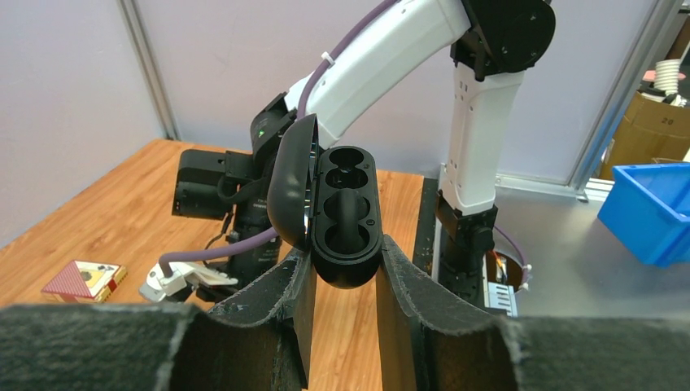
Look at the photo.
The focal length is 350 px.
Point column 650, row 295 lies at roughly 0.552 m from the camera.
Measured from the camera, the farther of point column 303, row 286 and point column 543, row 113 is point column 543, row 113.
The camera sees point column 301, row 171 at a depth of 0.112 m.
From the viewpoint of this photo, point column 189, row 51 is 0.821 m away.
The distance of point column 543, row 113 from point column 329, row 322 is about 0.591 m.
